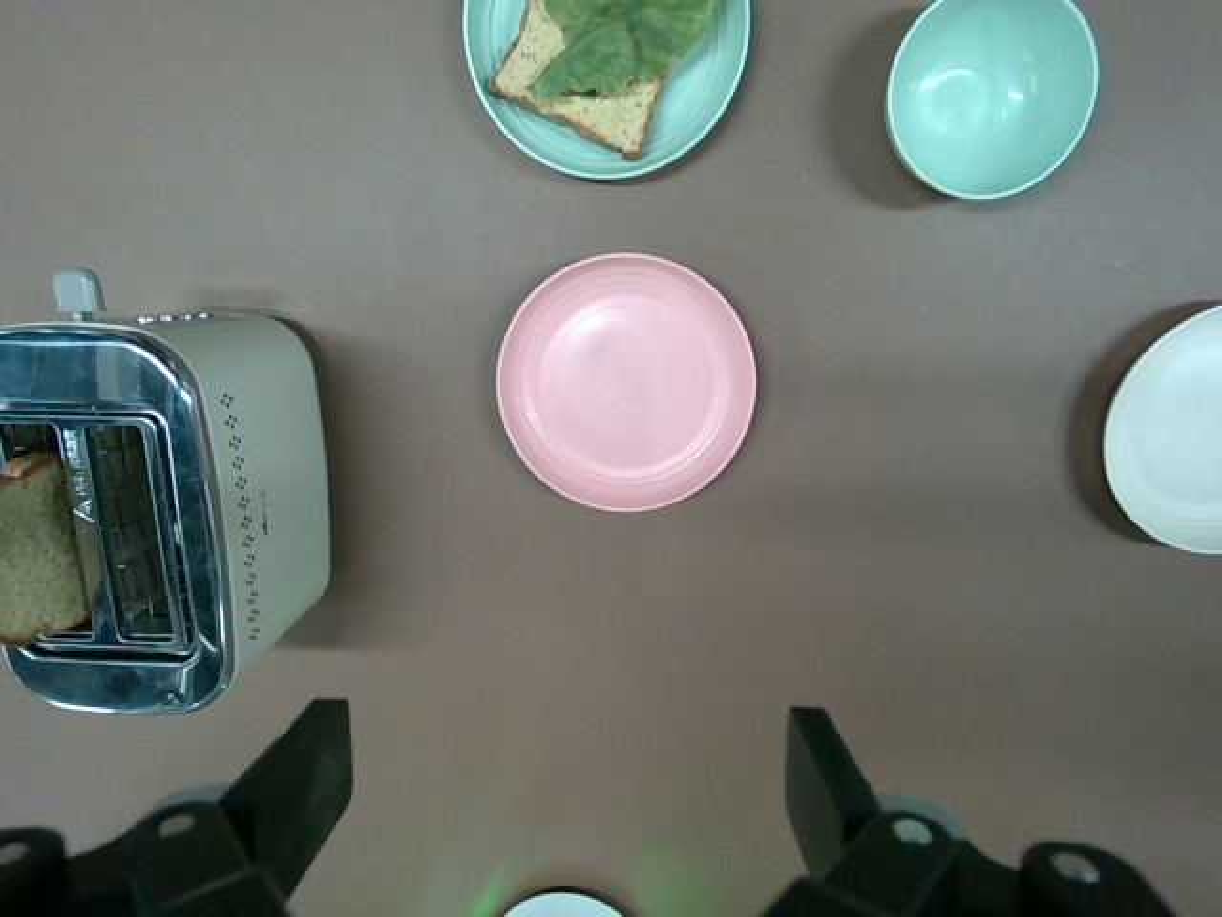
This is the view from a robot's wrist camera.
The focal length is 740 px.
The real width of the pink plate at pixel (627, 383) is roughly 19.9 cm.
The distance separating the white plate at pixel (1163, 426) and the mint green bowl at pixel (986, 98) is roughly 27.8 cm.
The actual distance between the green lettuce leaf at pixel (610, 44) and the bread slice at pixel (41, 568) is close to 48.9 cm.
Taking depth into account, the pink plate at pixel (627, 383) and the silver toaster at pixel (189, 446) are 30.6 cm apart.
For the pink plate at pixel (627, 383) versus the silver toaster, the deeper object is the pink plate.
